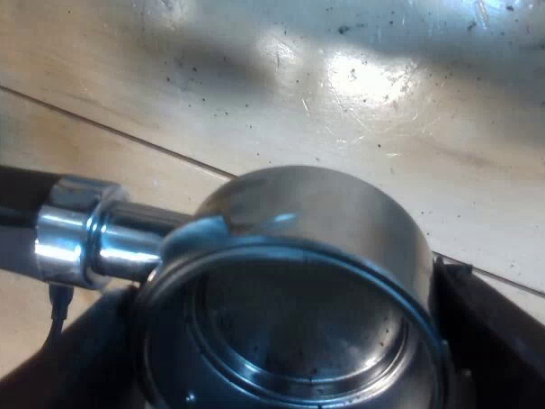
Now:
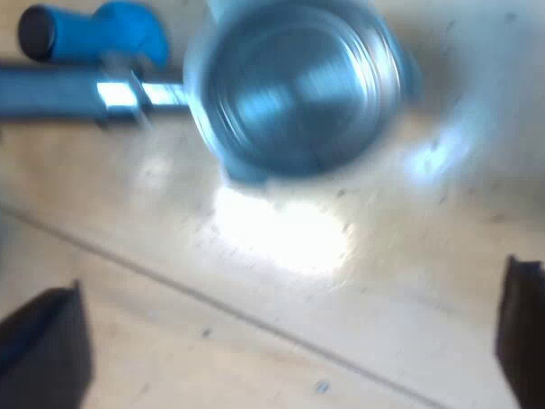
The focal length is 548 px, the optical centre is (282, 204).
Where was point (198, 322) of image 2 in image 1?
[203, 192]
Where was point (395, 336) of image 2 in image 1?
[416, 197]
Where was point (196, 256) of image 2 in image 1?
[190, 120]
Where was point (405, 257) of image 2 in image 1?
[426, 104]
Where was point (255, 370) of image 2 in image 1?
hidden
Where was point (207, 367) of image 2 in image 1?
hidden
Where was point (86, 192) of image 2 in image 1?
[63, 55]
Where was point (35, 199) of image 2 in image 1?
[15, 68]
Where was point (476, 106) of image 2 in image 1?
out of view
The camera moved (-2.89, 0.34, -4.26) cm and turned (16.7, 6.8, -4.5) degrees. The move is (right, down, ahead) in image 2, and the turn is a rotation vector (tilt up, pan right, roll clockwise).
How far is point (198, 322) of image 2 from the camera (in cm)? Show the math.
Same point in image 1: (203, 192)
Lens distortion: small
With the camera's turn undone = (203, 192) rotated by (-16.7, -6.8, 4.5) degrees = (125, 348)
Parallax in x = 125 - 198 = -73 px
Pixels from centre = 125 - 282 = -157 px
Depth = (focal length * move right - pixels from centre * move ahead) / parallax = (548 * (-2.89) - (-157) * (-4.26)) / (-73) = (-1583.72 - 668.82) / (-73) = -2252.54 / (-73) = 30.9 cm
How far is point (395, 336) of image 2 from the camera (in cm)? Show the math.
Same point in image 1: (416, 197)
Lens distortion: small
With the camera's turn undone = (416, 197) rotated by (-16.7, -6.8, 4.5) degrees = (346, 368)
Parallax in x = 346 - 395 = -49 px
Pixels from centre = 346 - 282 = 64 px
Depth = (focal length * move right - pixels from centre * move ahead) / parallax = (548 * (-2.89) - 64 * (-4.26)) / (-49) = (-1583.72 - (-272.64)) / (-49) = -1311.08 / (-49) = 26.8 cm
